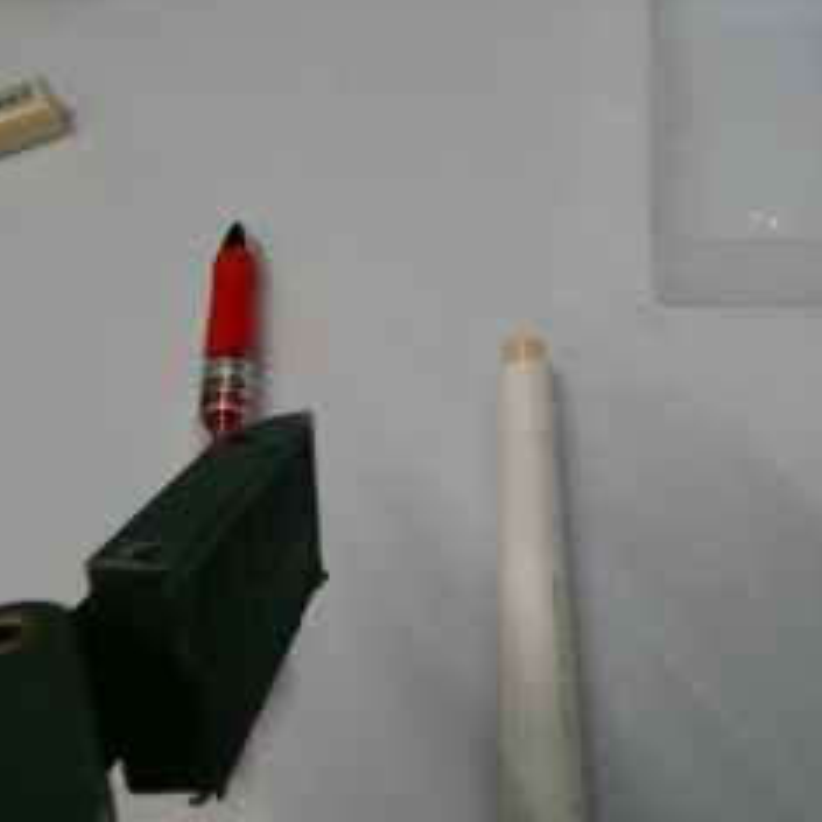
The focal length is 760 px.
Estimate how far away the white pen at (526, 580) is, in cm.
13.6
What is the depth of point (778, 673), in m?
0.13
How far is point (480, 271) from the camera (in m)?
0.20
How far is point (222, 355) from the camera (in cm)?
18.2
